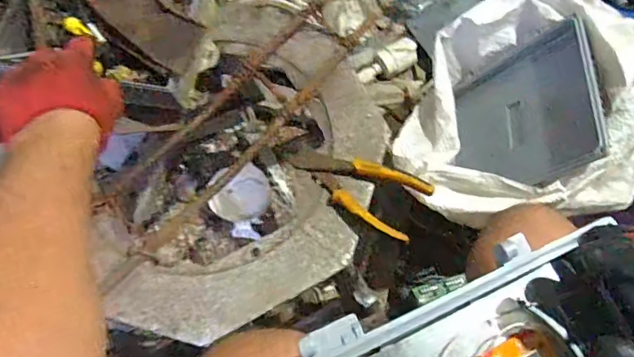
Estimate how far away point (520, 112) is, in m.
0.669
